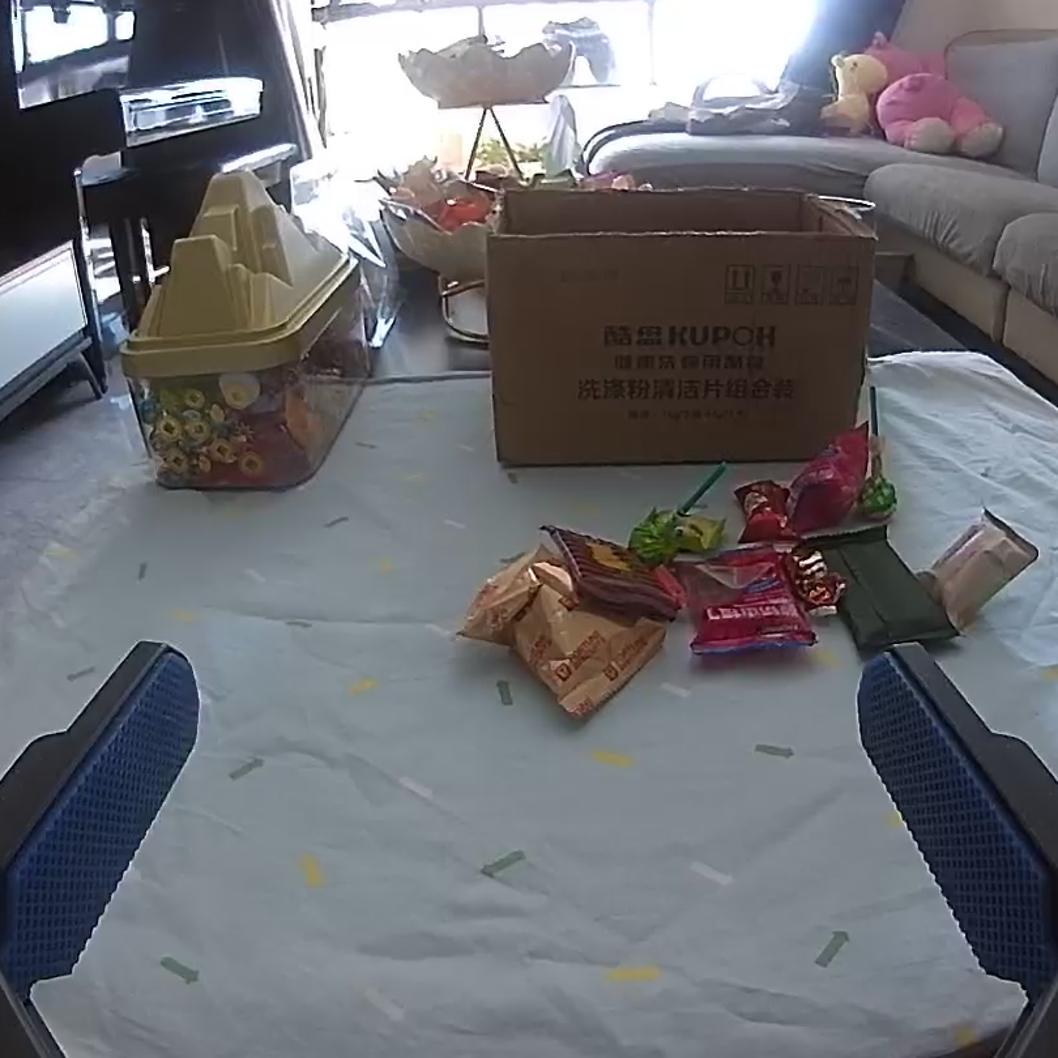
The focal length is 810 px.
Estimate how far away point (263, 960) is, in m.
0.205
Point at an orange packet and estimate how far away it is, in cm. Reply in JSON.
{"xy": [571, 644], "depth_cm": 31.5}
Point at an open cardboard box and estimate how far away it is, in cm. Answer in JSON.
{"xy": [678, 331], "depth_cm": 46.1}
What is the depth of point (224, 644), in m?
0.356
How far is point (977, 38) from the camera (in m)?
2.418
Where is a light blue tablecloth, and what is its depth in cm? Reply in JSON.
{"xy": [486, 801], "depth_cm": 27.2}
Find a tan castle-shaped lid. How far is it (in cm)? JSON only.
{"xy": [244, 344], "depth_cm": 45.2}
